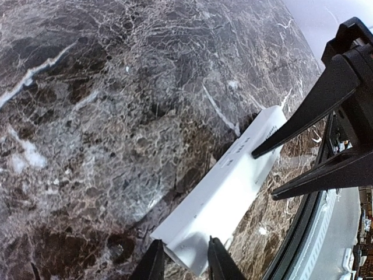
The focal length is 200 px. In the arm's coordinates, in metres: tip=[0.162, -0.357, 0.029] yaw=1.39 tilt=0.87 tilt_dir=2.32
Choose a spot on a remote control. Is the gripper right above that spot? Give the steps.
Remote control: pixel (227, 192)
Going straight down, the gripper lands at: (186, 247)
Error right in the image: about 0.025 m
Error up in the image: about 0.028 m
Image right, in the arm's axes = (cos(yaw), sin(yaw)) = (cos(1.39), sin(1.39)) = (0.180, 0.984)
Image up, in the arm's axes = (-sin(yaw), cos(yaw)) = (-0.984, 0.180)
Move = error right * image right + error up * image up = 0.025 * (0.180, 0.984) + 0.028 * (-0.984, 0.180) = (-0.023, 0.030) m
Goal = tip + move = (0.162, -0.357) + (-0.023, 0.030) = (0.139, -0.327) m
Length of the move = sqrt((-0.023)^2 + 0.030^2) = 0.038 m
Lined up (within 0.02 m)? 0.038 >= 0.02, so no
